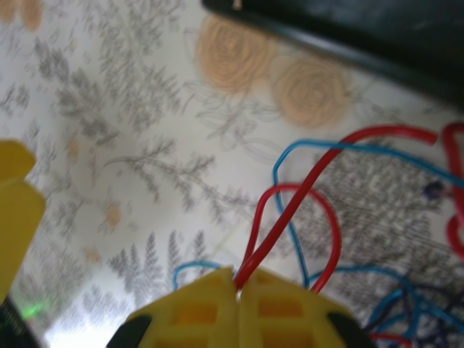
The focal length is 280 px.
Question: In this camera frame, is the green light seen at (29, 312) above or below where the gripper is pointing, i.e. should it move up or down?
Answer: Down

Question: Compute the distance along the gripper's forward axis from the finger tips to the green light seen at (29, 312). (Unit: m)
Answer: 0.124 m

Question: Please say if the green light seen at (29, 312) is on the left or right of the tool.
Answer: Left

